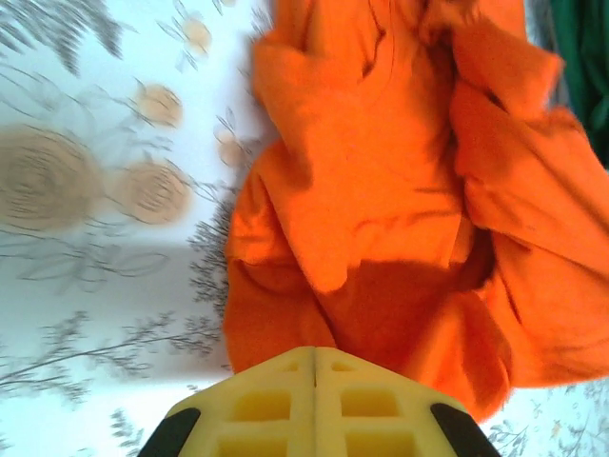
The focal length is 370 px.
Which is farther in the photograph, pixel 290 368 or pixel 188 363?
pixel 188 363

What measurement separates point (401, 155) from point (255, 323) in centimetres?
14.1

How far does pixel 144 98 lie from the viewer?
16.0cm

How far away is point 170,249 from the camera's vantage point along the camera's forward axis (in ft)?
0.52

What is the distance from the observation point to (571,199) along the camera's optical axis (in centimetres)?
20.8

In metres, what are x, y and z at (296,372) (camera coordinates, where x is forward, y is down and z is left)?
(0.077, 0.030, 0.002)

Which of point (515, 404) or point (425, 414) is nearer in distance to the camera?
point (425, 414)

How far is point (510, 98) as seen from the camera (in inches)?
8.34

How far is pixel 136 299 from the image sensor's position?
149mm

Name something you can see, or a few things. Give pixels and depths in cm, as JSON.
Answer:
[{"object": "crumpled orange t-shirt", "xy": [381, 190], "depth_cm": 22.4}, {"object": "floral tablecloth", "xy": [95, 286], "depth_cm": 14.2}]

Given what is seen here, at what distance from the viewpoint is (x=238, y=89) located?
188mm

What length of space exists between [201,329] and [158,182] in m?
0.07

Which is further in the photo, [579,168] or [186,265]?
[579,168]

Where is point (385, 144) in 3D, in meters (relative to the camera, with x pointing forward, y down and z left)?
(0.230, -0.053, -0.048)

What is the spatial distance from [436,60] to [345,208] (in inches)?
6.10

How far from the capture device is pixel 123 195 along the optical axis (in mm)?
151

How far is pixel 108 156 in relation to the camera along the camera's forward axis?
150 millimetres

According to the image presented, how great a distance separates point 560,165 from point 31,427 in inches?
10.59
